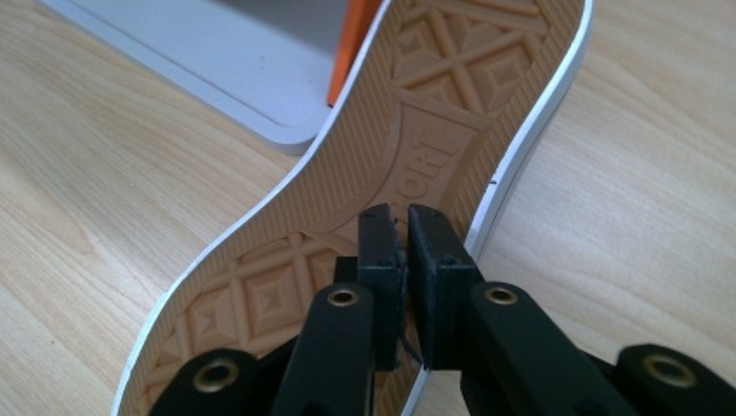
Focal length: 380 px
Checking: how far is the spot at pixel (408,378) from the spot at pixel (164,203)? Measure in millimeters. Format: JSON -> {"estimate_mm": 164}
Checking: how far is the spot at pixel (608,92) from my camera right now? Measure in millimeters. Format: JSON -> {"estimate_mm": 190}
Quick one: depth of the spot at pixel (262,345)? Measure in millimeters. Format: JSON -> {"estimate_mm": 115}
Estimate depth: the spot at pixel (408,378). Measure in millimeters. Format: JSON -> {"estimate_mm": 84}
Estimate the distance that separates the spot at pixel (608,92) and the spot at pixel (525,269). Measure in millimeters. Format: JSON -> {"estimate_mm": 103}
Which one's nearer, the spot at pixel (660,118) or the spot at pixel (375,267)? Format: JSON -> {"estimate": "spot at pixel (375,267)"}
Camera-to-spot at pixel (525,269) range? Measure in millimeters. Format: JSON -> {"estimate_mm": 169}
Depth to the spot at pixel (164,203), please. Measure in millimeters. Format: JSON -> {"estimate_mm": 194}
